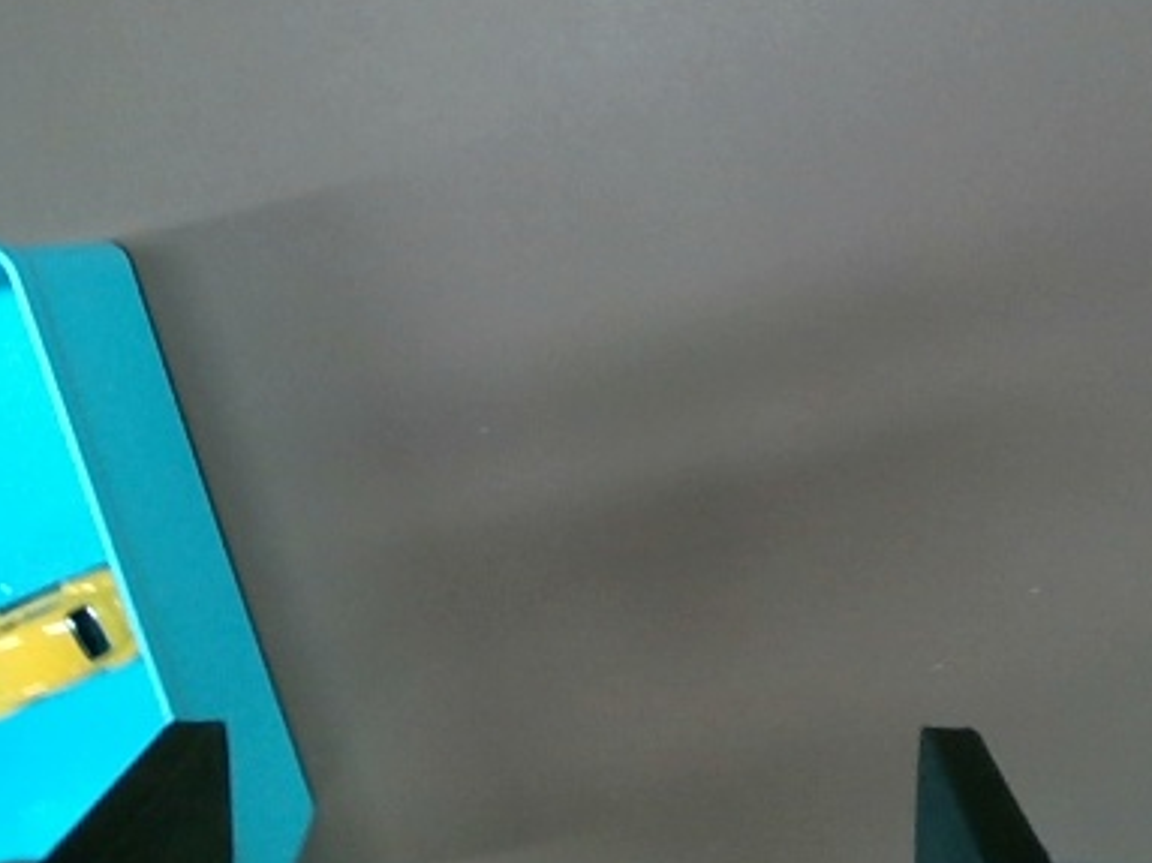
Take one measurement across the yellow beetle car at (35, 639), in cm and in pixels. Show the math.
Actual size ~ 4.8 cm
Edge pixels: (17, 598), (58, 692)
Apparent size = sqrt((58 - 17)**2 + (692 - 598)**2) = 103 px
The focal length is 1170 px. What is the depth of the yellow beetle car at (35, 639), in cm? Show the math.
Distance from the camera = focal length * actual size / apparent size = 1170 * 4.8 / 103 = 54.5 cm
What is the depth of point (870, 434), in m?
0.526
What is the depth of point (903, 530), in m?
0.533
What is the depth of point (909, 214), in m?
0.507
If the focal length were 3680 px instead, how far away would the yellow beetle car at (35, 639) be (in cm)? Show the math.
Distance from the camera = focal length * actual size / apparent size = 3680 * 4.8 / 103 = 171.5 cm
